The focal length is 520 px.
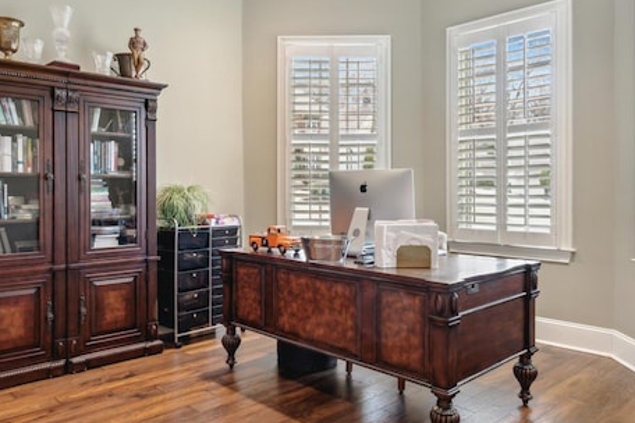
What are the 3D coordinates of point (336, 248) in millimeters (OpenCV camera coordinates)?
(105, 202, 2909)

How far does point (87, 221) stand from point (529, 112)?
3.44 metres

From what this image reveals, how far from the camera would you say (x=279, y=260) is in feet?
10.3

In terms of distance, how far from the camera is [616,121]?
3.67m

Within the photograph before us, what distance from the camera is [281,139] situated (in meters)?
4.99

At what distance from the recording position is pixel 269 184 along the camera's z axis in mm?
5045

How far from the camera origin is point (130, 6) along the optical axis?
14.0 ft

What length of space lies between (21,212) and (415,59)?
11.4ft

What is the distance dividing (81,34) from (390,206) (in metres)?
2.76

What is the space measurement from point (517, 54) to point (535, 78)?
258mm

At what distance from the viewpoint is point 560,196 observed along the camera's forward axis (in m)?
3.99

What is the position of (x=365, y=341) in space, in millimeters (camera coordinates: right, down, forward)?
(243, 654, 2668)

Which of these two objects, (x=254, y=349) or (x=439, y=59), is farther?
(x=439, y=59)

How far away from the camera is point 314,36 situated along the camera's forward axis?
16.1 ft

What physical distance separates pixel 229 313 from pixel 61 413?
3.58 ft

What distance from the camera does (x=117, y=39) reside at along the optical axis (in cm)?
419

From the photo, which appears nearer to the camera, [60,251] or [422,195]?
[60,251]

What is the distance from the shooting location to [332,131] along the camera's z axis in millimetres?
4950

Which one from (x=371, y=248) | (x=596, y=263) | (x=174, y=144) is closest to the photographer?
(x=371, y=248)

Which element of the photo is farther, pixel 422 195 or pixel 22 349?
pixel 422 195

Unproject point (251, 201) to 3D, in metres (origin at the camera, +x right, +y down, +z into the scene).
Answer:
(-0.64, -0.10, 5.07)

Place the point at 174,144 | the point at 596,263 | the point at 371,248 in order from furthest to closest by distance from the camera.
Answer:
1. the point at 174,144
2. the point at 596,263
3. the point at 371,248

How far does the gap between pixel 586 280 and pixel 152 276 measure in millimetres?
3239
